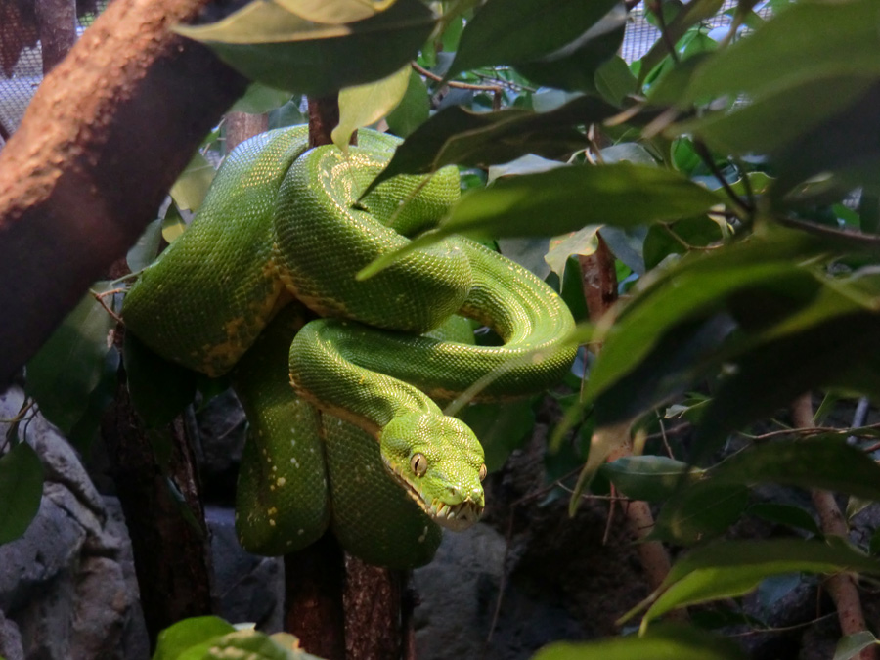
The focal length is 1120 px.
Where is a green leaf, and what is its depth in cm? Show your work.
Pixel: (566, 204)
Edge pixels: (358, 275), (713, 193)
Size in the image = sqrt((713 - 358)^2 + (275 - 193)^2) = 364 px
True size ≈ 14.0 cm
Distance = focal length * true size / size in the image = 1120 * 14.0 / 364 = 43.1 cm
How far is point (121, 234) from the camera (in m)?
0.596
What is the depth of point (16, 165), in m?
0.584
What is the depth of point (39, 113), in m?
0.595
